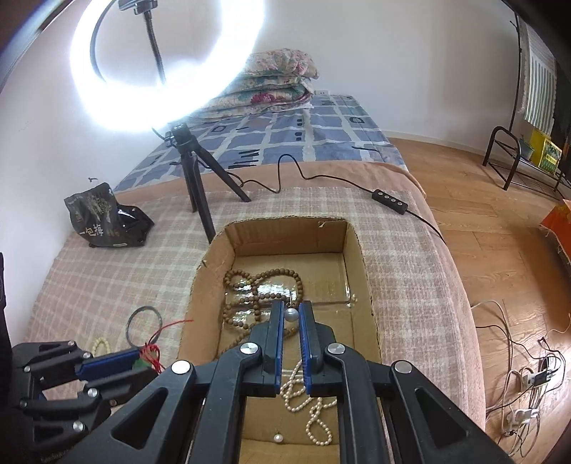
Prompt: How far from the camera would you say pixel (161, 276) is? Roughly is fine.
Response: around 31 centimetres

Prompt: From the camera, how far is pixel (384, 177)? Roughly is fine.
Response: around 43 centimetres

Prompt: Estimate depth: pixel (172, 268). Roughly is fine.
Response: around 32 centimetres

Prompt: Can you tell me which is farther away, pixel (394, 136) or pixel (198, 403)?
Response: pixel (394, 136)

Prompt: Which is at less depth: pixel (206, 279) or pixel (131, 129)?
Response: pixel (206, 279)

